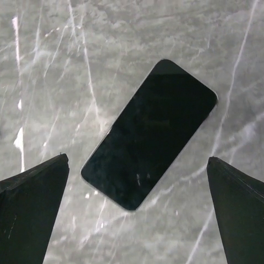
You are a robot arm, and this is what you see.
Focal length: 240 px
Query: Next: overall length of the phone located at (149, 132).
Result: 148 millimetres.
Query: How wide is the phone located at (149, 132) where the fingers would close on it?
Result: 70 millimetres.
